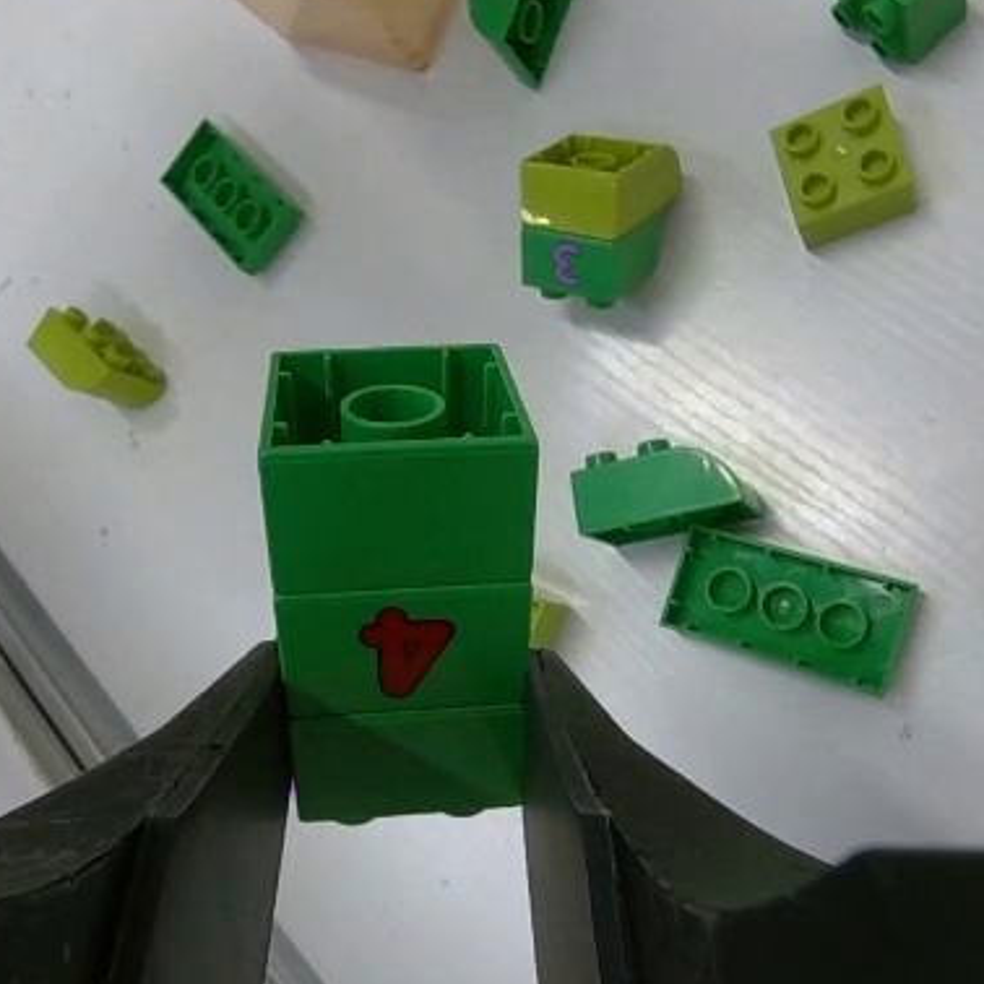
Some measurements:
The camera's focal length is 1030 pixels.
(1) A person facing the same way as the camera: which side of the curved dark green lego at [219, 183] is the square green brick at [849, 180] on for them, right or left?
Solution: Right.
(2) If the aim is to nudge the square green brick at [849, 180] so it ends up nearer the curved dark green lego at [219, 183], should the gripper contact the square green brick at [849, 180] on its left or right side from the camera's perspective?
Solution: Right.
